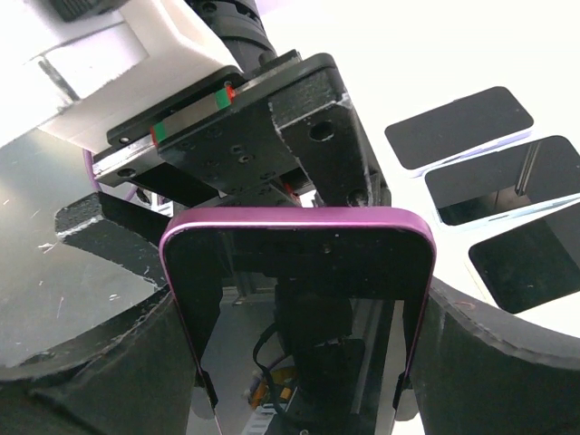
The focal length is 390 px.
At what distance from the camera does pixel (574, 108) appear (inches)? 15.9 in
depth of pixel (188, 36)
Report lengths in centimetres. 10.9 cm
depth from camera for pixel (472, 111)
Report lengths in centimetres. 42.5 cm
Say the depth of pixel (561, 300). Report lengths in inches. 12.5 in
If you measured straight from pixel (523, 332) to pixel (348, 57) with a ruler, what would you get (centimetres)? 51.7 cm
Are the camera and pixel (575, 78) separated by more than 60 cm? no
